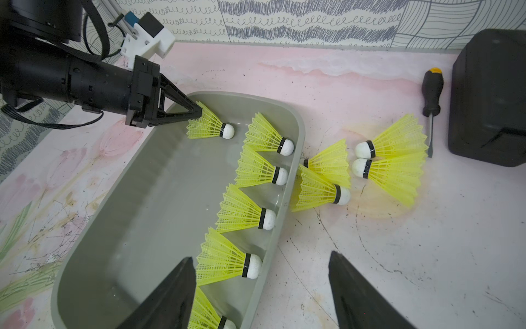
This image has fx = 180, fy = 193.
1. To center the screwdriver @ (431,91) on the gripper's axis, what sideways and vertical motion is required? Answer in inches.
Go 10.7 in to the right and 1.9 in up.
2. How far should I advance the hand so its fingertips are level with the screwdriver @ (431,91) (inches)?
About 9.8 in, forward only.
